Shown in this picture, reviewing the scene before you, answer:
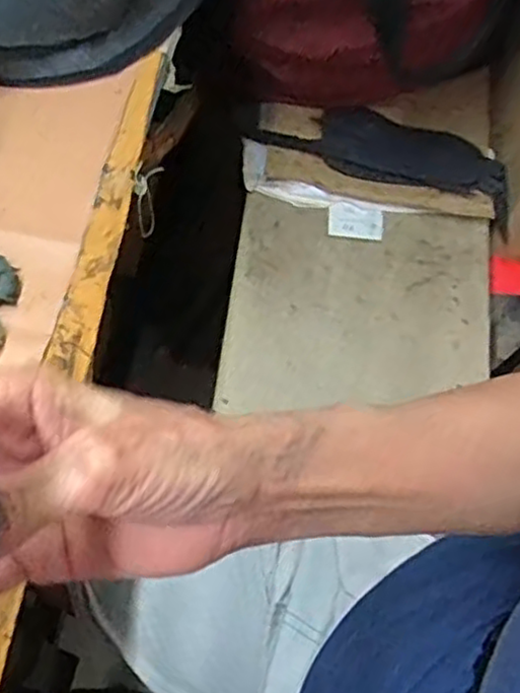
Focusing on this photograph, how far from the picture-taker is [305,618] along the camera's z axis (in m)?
0.440

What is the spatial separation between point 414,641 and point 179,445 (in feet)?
0.697

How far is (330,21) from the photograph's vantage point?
0.638 metres

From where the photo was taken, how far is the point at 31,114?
0.449m

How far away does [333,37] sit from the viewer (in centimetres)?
65.8

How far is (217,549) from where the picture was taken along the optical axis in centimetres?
23.1

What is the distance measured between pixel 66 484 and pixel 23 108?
0.338m

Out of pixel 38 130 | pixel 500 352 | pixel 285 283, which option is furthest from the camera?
pixel 500 352

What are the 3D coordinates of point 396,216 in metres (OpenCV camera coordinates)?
(0.132, -0.127, 0.763)

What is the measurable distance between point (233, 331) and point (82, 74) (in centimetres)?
27.1

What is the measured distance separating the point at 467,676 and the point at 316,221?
504mm

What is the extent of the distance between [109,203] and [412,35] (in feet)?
1.209

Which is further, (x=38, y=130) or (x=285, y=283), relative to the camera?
(x=285, y=283)

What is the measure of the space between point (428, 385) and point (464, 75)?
32.8cm

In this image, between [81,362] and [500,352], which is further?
[500,352]

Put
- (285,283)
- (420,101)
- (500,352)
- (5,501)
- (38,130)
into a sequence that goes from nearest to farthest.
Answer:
1. (5,501)
2. (38,130)
3. (285,283)
4. (420,101)
5. (500,352)

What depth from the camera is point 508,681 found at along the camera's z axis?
241mm

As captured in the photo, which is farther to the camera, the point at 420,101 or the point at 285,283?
the point at 420,101

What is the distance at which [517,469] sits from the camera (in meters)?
0.290

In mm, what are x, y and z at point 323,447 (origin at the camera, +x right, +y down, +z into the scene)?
(21, 36, 250)

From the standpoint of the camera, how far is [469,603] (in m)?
0.364

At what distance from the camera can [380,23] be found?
0.631m

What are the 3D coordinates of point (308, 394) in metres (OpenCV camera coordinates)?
(0.040, 0.046, 0.659)
